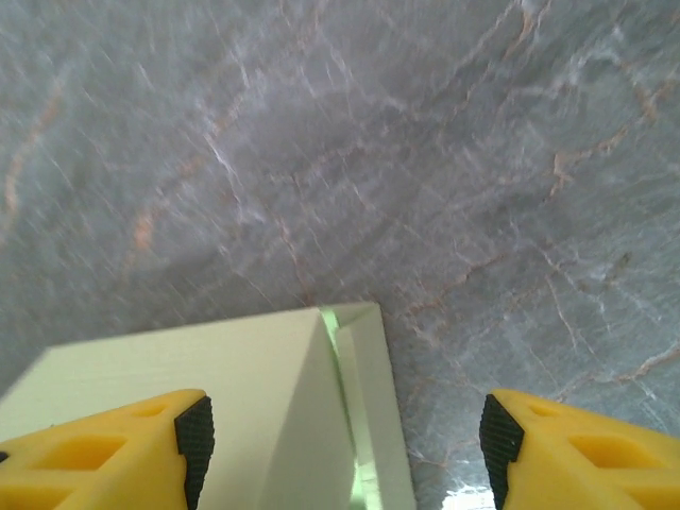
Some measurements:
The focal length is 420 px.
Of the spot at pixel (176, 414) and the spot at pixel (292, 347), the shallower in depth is the spot at pixel (176, 414).
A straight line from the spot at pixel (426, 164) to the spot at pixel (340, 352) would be 3.0 inches long.
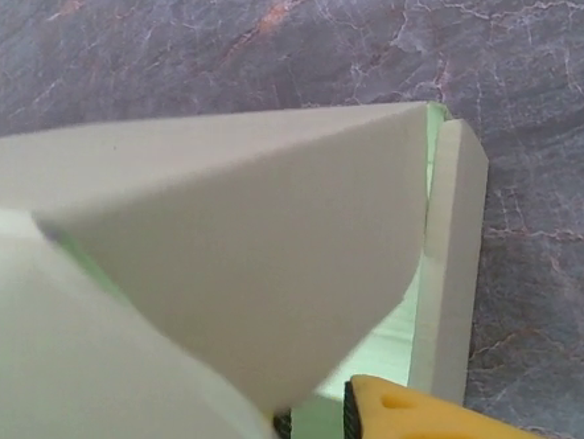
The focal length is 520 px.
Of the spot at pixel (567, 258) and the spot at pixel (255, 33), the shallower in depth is the spot at pixel (567, 258).
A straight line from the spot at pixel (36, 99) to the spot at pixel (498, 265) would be 11.3 inches long.
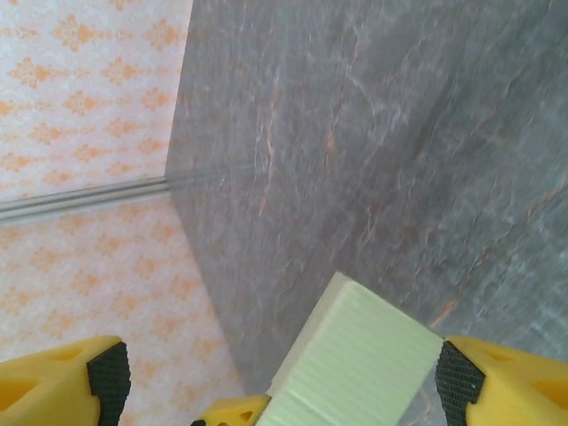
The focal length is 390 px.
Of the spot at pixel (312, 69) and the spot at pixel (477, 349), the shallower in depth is the spot at pixel (477, 349).
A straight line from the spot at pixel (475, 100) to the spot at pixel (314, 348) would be 6.9 inches long.
